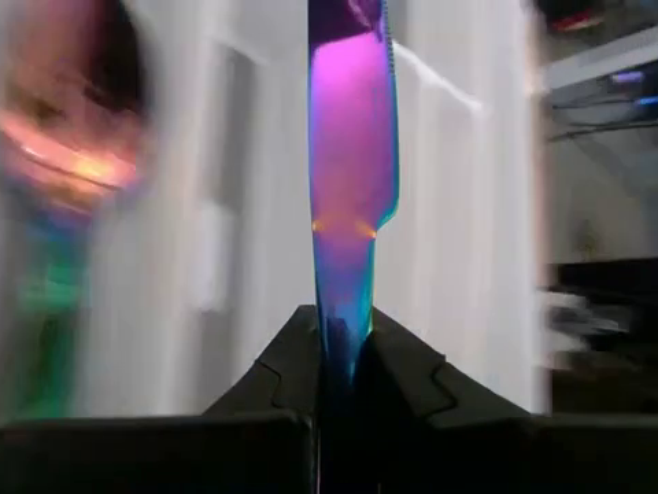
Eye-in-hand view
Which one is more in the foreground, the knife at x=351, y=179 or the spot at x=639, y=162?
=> knife at x=351, y=179
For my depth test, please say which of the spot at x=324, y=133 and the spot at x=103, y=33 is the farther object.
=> spot at x=103, y=33
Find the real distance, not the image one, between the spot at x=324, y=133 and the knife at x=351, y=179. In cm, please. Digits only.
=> 0.9
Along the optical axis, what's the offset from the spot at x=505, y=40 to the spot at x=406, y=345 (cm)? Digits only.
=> -22.0
